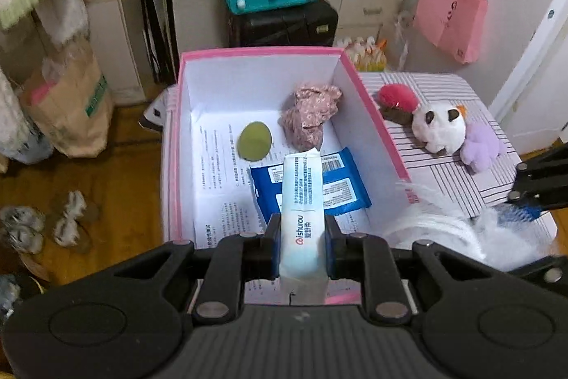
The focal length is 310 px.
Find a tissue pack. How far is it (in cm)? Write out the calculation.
Pixel: (301, 212)
Opposite edges: (280, 227), (325, 225)
Size in pixels = √((325 − 280)² + (227 − 225)²) = 45 px
True size ≈ 2.0 cm
Depth = focal length × true size / size in pixels = 310 × 2.0 / 45 = 13.8 cm
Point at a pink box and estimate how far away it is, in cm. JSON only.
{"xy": [362, 89], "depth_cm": 33.9}
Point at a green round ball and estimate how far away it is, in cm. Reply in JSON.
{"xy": [255, 140], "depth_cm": 36.5}
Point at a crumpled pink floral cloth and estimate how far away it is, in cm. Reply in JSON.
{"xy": [311, 115], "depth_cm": 34.3}
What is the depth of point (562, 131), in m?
1.362
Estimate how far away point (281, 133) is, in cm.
41.4
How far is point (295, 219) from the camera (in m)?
0.139
